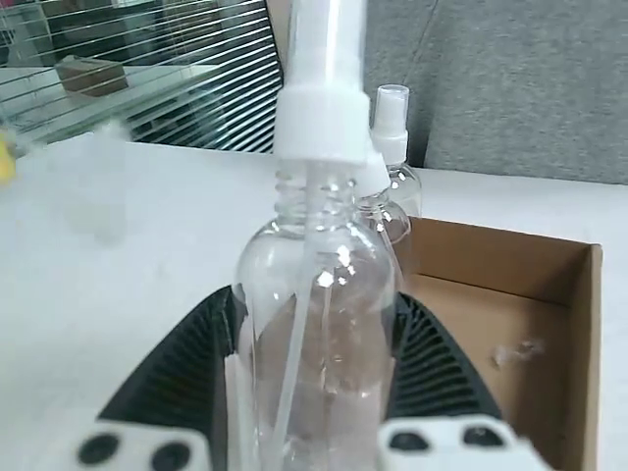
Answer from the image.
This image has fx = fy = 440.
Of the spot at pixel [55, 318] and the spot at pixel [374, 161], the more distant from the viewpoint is the spot at pixel [55, 318].
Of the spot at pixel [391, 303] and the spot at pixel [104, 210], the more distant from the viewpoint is the spot at pixel [104, 210].
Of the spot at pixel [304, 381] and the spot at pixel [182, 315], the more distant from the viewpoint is the spot at pixel [182, 315].
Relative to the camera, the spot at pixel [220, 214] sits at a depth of 44 cm.
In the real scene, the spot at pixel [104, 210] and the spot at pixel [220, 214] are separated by 13 cm, point to point.
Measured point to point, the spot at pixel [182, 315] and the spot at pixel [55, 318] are 10 cm apart.
